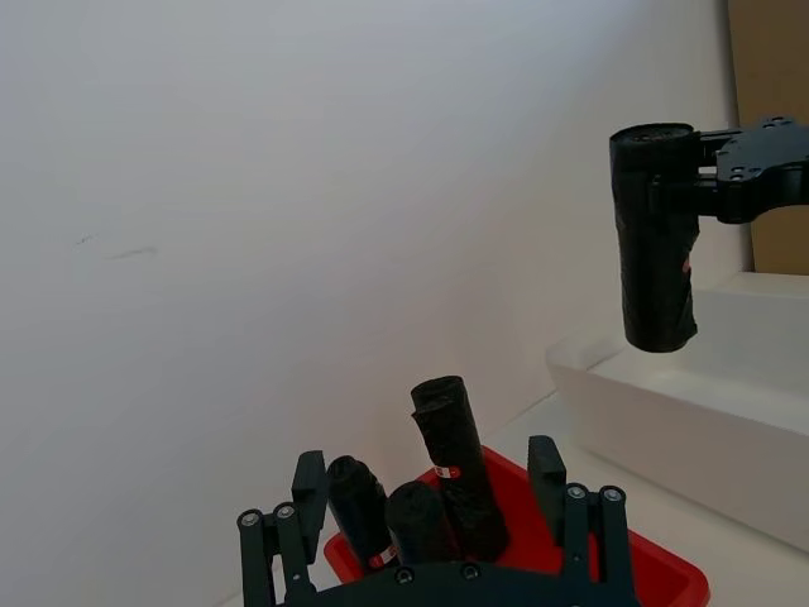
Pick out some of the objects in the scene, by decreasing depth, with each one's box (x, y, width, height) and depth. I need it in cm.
brown cardboard box: [729, 0, 80, 274], 68.5 cm
white box: [547, 273, 262, 277], 36.2 cm
red plastic tray: [324, 448, 386, 159], 31.5 cm

